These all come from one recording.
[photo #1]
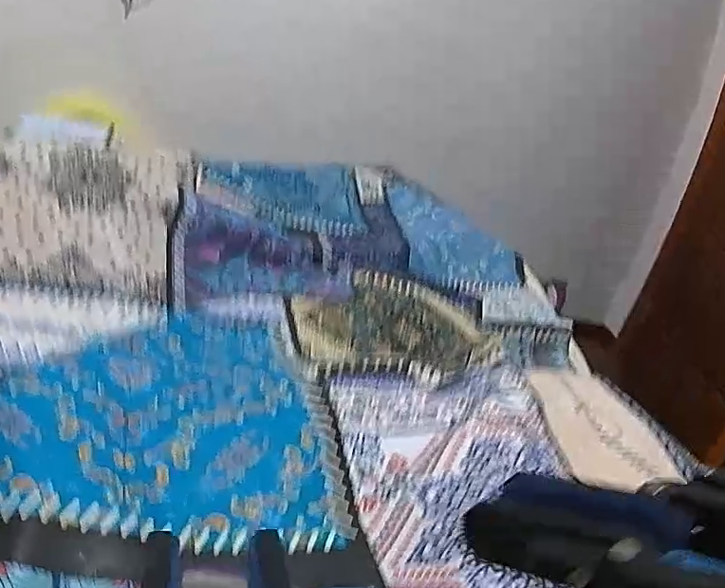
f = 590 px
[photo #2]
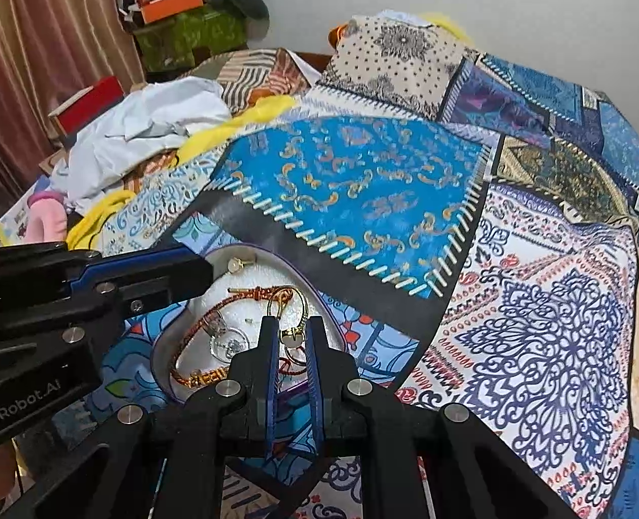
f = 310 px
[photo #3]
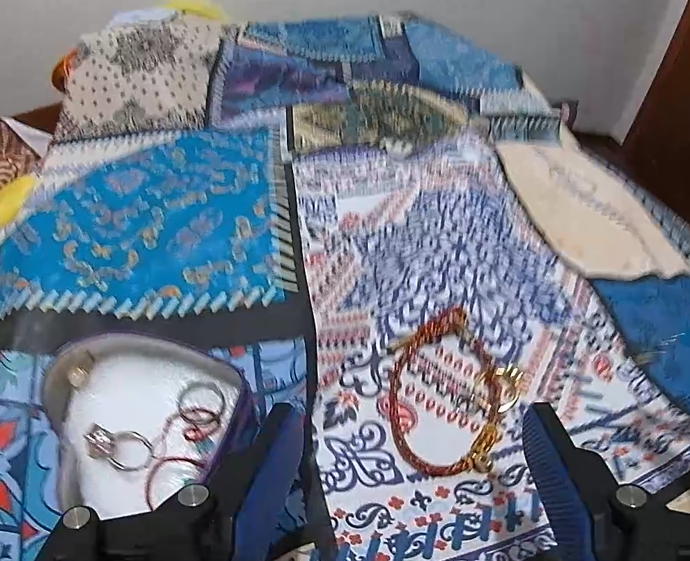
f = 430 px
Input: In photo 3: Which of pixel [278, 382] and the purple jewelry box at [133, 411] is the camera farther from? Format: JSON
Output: {"estimate": "pixel [278, 382]"}
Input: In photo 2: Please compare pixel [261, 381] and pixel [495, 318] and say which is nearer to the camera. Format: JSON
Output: {"estimate": "pixel [261, 381]"}
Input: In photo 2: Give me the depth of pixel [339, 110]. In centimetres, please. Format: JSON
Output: {"estimate_cm": 46.6}
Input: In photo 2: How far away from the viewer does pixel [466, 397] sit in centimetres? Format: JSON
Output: {"estimate_cm": 12.1}
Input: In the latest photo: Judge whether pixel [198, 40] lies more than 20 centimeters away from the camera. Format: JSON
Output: {"estimate": true}
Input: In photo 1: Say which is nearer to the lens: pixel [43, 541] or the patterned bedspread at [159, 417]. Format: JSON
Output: {"estimate": "pixel [43, 541]"}
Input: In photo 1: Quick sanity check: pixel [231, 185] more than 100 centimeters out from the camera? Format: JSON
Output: {"estimate": false}
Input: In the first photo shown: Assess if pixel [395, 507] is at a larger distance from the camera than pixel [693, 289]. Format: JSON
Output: {"estimate": false}
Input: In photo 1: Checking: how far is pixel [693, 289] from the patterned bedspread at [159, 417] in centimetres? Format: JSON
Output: {"estimate_cm": 213.3}
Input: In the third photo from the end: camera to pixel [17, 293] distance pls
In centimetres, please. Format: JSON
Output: {"estimate_cm": 49.4}
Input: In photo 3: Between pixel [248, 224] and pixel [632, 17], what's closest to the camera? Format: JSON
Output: {"estimate": "pixel [248, 224]"}
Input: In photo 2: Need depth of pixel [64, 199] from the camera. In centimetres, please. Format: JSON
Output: {"estimate_cm": 51.3}
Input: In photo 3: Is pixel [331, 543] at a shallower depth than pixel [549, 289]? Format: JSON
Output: {"estimate": true}
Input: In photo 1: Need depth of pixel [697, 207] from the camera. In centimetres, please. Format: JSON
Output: {"estimate_cm": 198.5}
